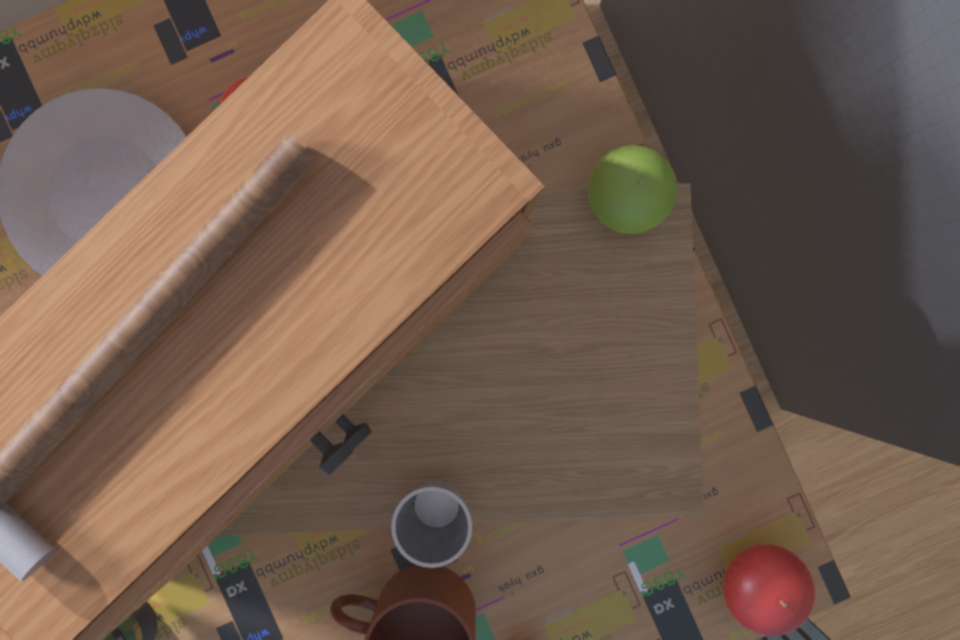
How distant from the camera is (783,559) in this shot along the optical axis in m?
0.82

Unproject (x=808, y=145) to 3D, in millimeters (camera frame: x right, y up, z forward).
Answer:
(383, 204, 1126)

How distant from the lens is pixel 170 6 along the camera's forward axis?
877 millimetres

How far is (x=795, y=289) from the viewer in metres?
1.39

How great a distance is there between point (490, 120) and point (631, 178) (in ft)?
0.49

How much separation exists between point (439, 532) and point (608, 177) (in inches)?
13.59

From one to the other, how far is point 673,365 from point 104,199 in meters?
0.54

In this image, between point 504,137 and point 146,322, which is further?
point 504,137

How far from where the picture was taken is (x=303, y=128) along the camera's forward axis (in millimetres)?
625

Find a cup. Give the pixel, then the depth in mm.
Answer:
(432, 524), 875 mm

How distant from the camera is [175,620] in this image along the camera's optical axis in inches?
34.69

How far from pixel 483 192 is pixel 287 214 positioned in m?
0.13

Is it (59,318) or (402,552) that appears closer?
(59,318)

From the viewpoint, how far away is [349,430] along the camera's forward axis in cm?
80.7

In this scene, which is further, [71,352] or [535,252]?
[535,252]

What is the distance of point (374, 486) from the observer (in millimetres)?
879

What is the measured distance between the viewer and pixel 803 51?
1.03m

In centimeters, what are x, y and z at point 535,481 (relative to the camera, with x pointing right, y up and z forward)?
(5.1, -14.7, 87.9)
